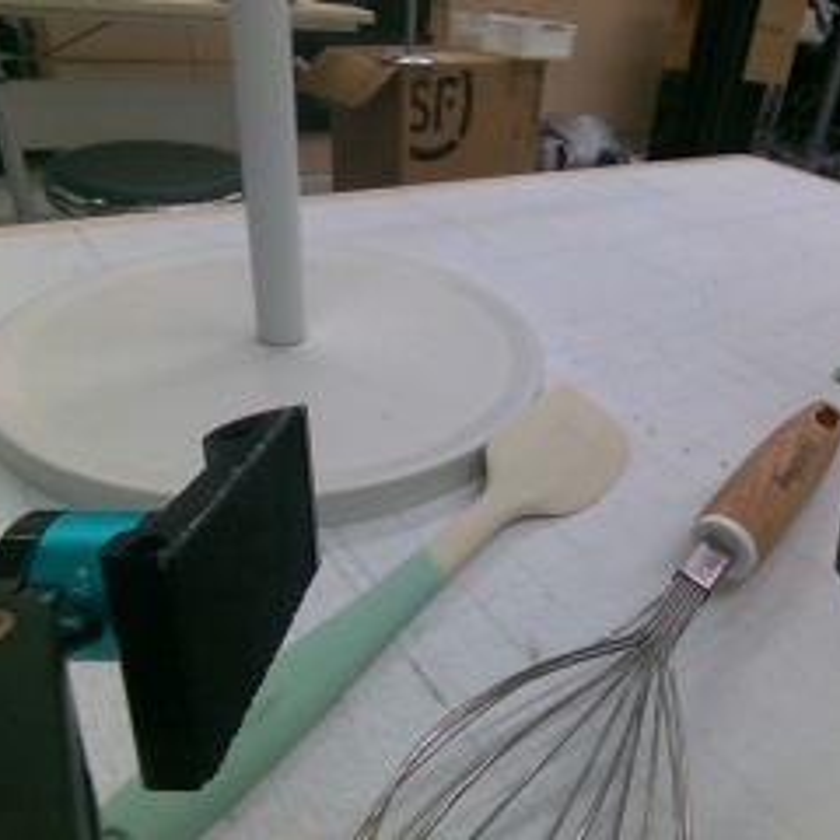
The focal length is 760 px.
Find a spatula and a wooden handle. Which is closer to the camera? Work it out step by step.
Spatula: pixel (561, 446), depth ≈ 26.1 cm
Wooden handle: pixel (757, 502), depth ≈ 22.3 cm
Comparison: 22.3 < 26.1
Answer: wooden handle
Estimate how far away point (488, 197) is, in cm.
52.5
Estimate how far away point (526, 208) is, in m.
0.513
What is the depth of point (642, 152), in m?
3.225
